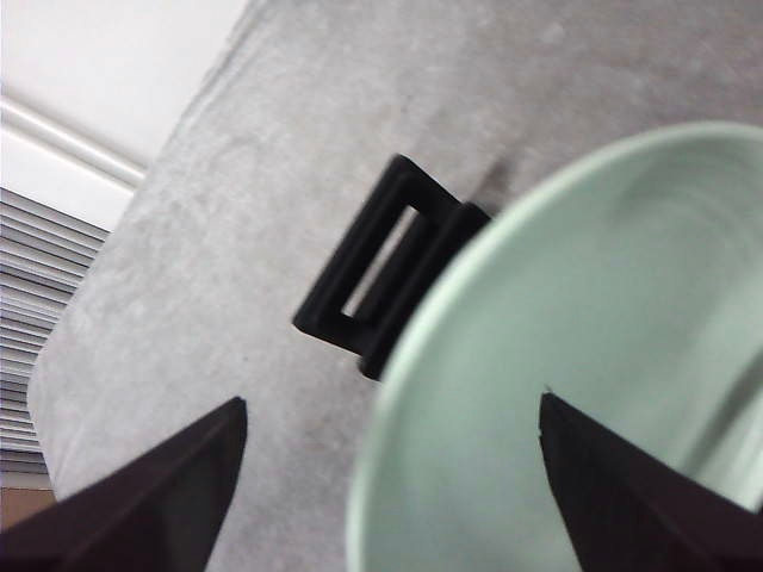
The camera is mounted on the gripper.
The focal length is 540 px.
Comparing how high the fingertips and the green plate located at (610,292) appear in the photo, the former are lower.
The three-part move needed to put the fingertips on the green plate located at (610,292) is 6.4 cm to the right, 1.2 cm up and 4.4 cm forward.
